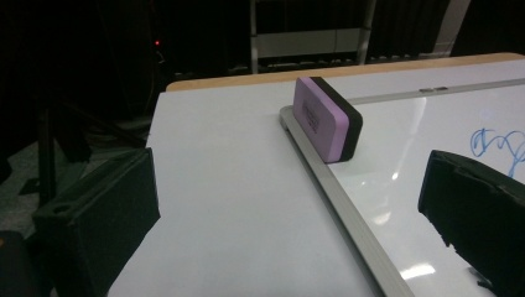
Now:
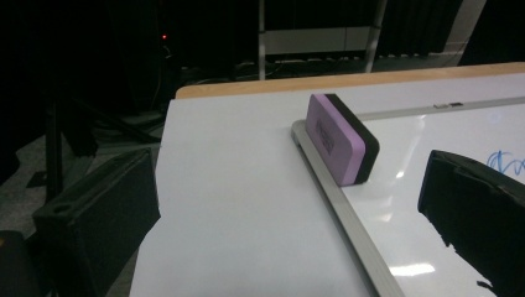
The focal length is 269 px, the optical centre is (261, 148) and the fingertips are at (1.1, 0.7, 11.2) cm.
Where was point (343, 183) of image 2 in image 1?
[329, 160]
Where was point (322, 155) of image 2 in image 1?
[309, 135]
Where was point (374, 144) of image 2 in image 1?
[357, 117]
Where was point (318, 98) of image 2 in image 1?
[303, 80]
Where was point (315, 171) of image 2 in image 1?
[302, 151]
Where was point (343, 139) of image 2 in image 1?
[327, 114]
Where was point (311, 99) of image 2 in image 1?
[297, 82]
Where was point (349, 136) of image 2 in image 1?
[333, 111]
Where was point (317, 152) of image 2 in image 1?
[304, 133]
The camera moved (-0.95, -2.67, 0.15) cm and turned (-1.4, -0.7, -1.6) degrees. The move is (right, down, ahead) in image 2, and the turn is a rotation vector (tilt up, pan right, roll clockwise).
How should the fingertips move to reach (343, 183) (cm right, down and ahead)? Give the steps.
Same point in image 1: (329, 160)
Lens distortion: small
With the camera's turn undone = (329, 160) rotated by (1.4, 0.7, 1.6) degrees = (332, 155)
Disparity in y = 155 - 183 = -28 px
Pixels from centre = 155 - 148 = 7 px
Depth = (focal length · move down - pixels from centre · move ahead) / disparity = (269 · (-2.67) - 7 · 0.15) / (-28) = (-718.23 - 1.05) / (-28) = -719.28 / (-28) = 25.7 cm
Right of the camera = (x - centre x) · depth / focal length = (343 - 261) · 25.7 / 269 = 7.8 cm
Down from the camera = (y - centre y) · depth / focal length = (183 - 148) · 25.7 / 269 = 3.3 cm
Offset = (right, down, depth) - fingertips = (7.8, 3.3, 25.7) - (1.1, 0.7, 11.2) = (6.7, 2.6, 14.5) cm
Is that point where the fingertips would close? no
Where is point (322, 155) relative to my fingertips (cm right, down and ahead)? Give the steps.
Same point in image 1: (309, 135)
Lens distortion: small
With the camera's turn undone = (309, 135) rotated by (1.4, 0.7, 1.6) degrees = (313, 130)
Disparity in y = 130 - 155 = -25 px
Pixels from centre = 130 - 148 = -18 px
Depth = (focal length · move down - pixels from centre · move ahead) / disparity = (269 · (-2.67) - (-18) · 0.15) / (-25) = (-718.23 - (-2.7)) / (-25) = -715.53 / (-25) = 28.6 cm
Right of the camera = (x - centre x) · depth / focal length = (322 - 261) · 28.6 / 269 = 6.5 cm
Down from the camera = (y - centre y) · depth / focal length = (155 - 148) · 28.6 / 269 = 0.7 cm
Offset = (right, down, depth) - fingertips = (6.5, 0.7, 28.6) - (1.1, 0.7, 11.2) = (5.4, 0.0, 17.4) cm
Is that point where the fingertips would close? no
